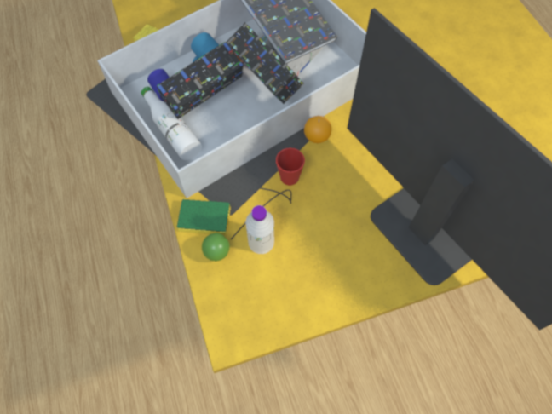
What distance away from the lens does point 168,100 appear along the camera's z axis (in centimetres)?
117.4

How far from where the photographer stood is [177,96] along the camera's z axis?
117.8 cm

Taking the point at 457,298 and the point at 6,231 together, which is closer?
the point at 457,298

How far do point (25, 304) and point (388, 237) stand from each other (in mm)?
1433

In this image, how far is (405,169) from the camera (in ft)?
3.558

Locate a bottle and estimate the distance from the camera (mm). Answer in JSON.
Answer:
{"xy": [172, 127], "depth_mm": 1223}

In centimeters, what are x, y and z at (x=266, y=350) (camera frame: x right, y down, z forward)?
(-2.0, 29.4, 104.8)

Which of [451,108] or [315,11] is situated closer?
[451,108]

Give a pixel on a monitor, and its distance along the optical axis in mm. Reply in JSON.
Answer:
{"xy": [473, 186], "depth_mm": 919}

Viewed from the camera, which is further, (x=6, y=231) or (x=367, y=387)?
(x=6, y=231)

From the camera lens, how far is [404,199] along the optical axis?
1.191m

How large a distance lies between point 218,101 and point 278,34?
0.760 ft

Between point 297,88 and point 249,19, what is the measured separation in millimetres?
383

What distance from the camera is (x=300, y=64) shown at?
1.338m

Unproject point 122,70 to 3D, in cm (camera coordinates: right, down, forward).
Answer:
(-40.4, -35.9, 131.0)

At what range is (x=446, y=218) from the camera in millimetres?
1035

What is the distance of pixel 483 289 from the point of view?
1.909 metres

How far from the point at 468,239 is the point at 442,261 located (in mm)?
112

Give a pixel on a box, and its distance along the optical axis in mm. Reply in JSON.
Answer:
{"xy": [200, 80], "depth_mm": 1190}

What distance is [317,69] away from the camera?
1378 millimetres
